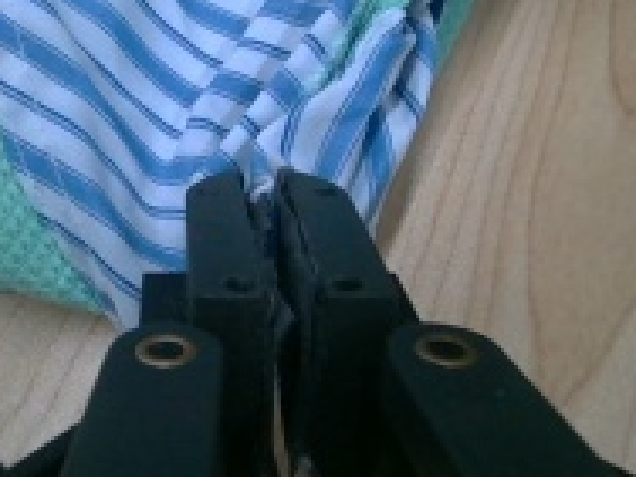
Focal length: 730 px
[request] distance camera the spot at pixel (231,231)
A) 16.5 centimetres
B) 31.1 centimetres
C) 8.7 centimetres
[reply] C
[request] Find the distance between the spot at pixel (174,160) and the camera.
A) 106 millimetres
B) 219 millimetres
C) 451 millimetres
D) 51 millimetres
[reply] A
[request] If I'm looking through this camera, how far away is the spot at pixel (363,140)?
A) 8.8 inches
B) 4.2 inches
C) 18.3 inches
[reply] B
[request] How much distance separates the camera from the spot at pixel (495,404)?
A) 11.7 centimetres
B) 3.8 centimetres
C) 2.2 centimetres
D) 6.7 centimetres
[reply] D
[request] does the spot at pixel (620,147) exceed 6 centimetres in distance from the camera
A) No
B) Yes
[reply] B
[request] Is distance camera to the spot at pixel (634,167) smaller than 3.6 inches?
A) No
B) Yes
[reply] A
